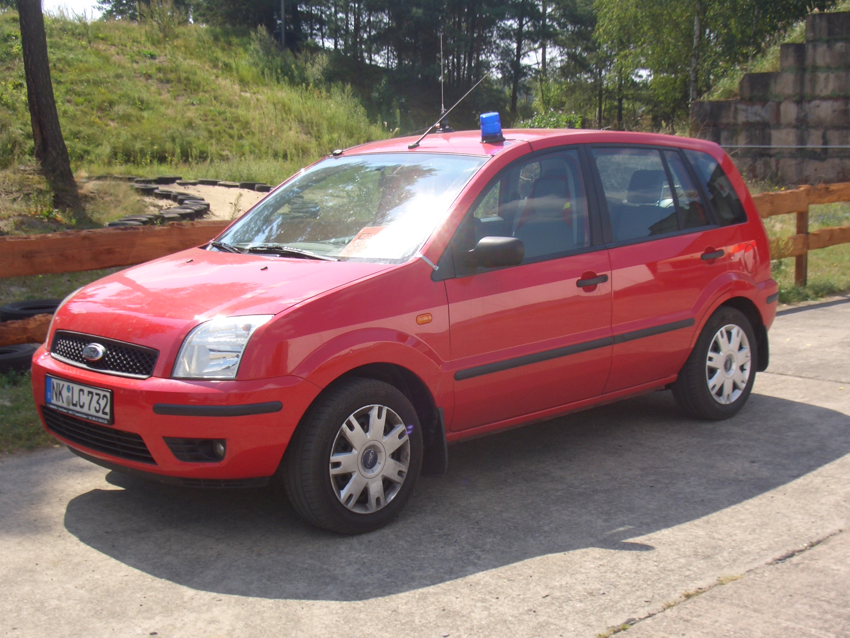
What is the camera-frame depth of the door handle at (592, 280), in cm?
539.5
